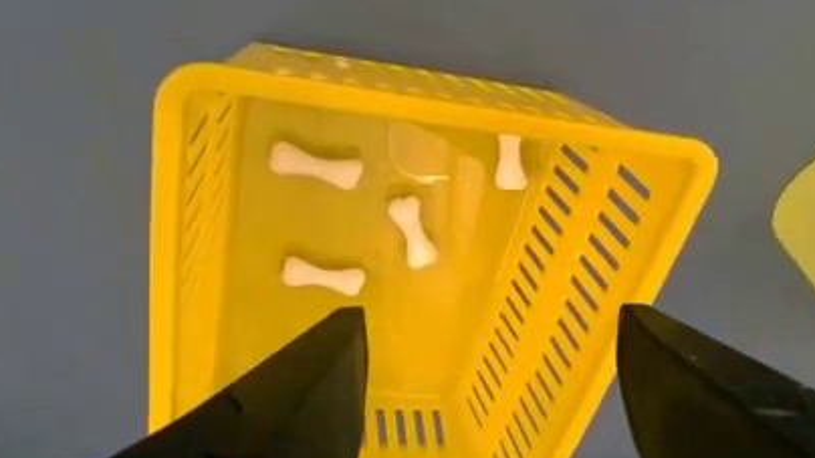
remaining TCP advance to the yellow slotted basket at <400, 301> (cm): 10.0
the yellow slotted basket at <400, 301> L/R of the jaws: left
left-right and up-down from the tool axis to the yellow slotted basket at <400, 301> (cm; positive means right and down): (-2.3, 4.4)
